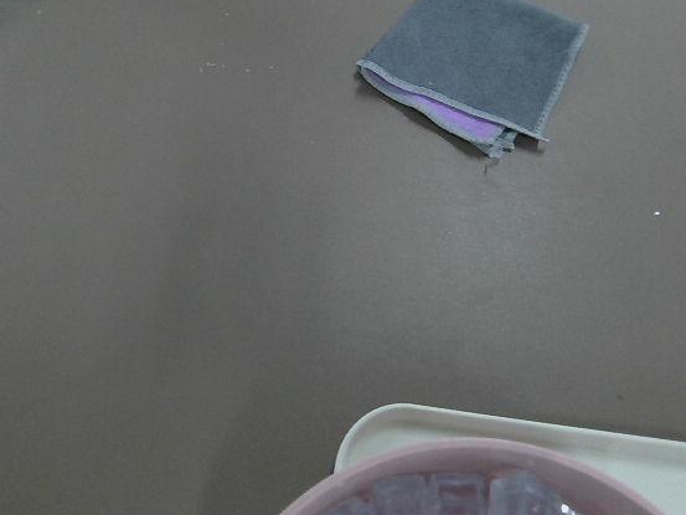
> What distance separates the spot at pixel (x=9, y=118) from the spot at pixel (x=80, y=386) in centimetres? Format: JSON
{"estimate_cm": 20.2}
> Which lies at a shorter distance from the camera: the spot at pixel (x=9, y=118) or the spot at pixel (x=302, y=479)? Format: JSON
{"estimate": "spot at pixel (x=302, y=479)"}
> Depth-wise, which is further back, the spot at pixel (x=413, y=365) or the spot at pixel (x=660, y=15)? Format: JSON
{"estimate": "spot at pixel (x=660, y=15)"}
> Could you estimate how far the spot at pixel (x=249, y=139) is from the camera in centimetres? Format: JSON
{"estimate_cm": 38.8}
